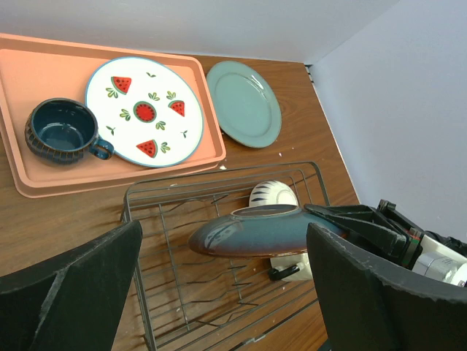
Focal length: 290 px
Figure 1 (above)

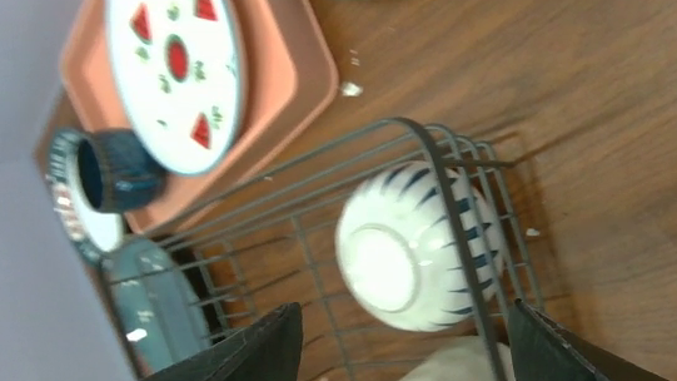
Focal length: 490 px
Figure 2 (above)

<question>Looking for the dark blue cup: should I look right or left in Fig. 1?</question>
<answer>Left</answer>
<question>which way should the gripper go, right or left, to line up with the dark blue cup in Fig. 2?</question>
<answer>Left</answer>
